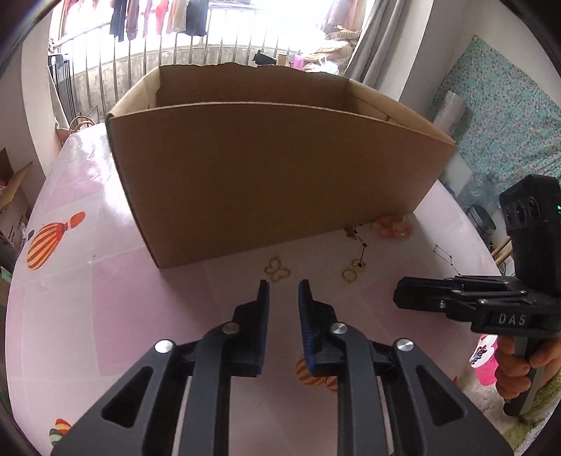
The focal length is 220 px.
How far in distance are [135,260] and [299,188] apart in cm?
14.5

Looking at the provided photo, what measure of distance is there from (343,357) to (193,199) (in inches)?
4.26

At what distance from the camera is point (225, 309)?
0.477 ft

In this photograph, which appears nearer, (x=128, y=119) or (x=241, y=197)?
(x=128, y=119)

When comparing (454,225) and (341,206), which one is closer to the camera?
(341,206)

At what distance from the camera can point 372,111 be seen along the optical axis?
0.280 m

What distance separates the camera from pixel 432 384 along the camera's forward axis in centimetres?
4.8

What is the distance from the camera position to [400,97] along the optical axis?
3.715 feet

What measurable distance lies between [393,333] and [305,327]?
11.2 centimetres

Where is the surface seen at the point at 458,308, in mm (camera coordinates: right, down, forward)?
(124, 51, 106)

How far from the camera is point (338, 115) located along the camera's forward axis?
0.326 feet

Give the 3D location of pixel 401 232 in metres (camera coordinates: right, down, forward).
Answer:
(0.146, -0.003, 0.233)

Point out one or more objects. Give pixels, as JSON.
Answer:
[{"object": "beaded bracelet", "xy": [393, 226]}]

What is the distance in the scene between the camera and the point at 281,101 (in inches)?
11.34

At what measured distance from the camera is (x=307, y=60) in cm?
131.9

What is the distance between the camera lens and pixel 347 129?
11.0 centimetres

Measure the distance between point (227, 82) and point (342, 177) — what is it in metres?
0.223
